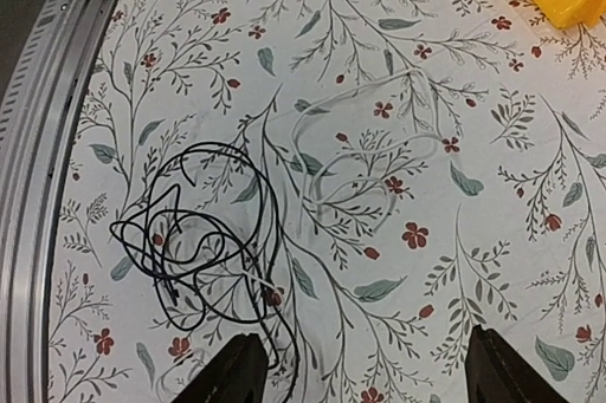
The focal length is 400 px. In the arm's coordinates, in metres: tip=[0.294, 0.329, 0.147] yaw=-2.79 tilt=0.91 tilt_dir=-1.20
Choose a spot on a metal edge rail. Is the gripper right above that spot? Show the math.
Metal edge rail: at (20, 184)
Going straight down, the gripper lands at: (370, 342)
Error right in the image ≈ -0.309 m
Error up in the image ≈ 0.104 m
Image right, in the arm's axes = (cos(yaw), sin(yaw)) = (cos(-2.79), sin(-2.79)) = (-0.939, -0.344)
Image up, in the arm's axes = (-sin(yaw), cos(yaw)) = (0.344, -0.939)
Move = error right × image right + error up × image up = -0.309 × (-0.939, -0.344) + 0.104 × (0.344, -0.939) = (0.326, 0.009) m
Target = tip + move = (0.294, 0.329) + (0.326, 0.009) = (0.620, 0.338) m
Length of the move = √(0.326² + 0.009²) = 0.326 m
Lined up (within 0.02 m)? 0.326 ≥ 0.02, so no
